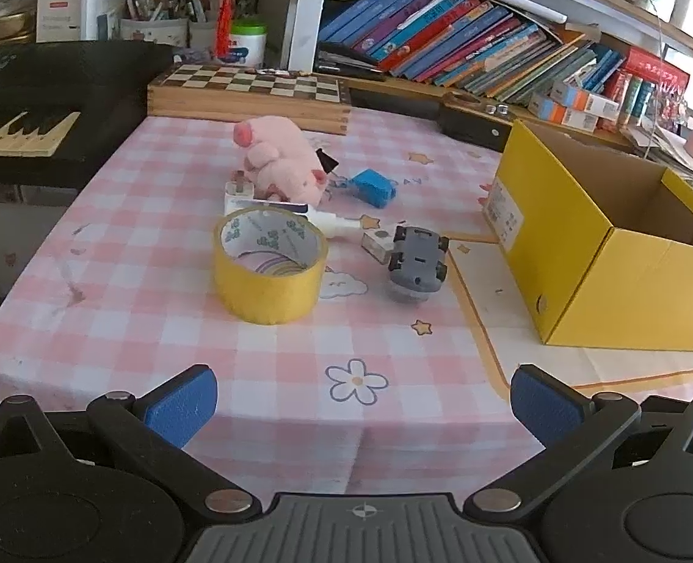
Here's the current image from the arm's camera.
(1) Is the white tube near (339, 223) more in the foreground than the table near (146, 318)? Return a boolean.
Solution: False
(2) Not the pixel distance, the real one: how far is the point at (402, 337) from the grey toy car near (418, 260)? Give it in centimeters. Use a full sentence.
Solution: In the real scene, the point at (402, 337) and the grey toy car near (418, 260) are separated by 5.9 centimeters, point to point.
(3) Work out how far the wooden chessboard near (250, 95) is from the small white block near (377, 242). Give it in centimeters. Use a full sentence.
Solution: A string stretched from the wooden chessboard near (250, 95) to the small white block near (377, 242) would measure 31.1 centimeters.
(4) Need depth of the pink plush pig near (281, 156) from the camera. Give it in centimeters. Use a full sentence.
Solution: The estimated depth of the pink plush pig near (281, 156) from the camera is 39.5 centimeters.
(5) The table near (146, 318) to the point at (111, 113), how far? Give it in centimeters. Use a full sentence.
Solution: Between the table near (146, 318) and the point at (111, 113), the distance is 34.1 centimeters.
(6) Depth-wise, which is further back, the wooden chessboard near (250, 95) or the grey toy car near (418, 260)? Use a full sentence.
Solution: Of the wooden chessboard near (250, 95) and the grey toy car near (418, 260), the more remote from the camera is the wooden chessboard.
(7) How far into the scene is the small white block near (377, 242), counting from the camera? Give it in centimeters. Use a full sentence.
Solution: From the viewpoint of this photo, the small white block near (377, 242) is 39.1 centimeters away.
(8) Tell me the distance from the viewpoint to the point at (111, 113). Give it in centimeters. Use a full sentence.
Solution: The distance from the camera to the point at (111, 113) comes out to 48.9 centimeters.
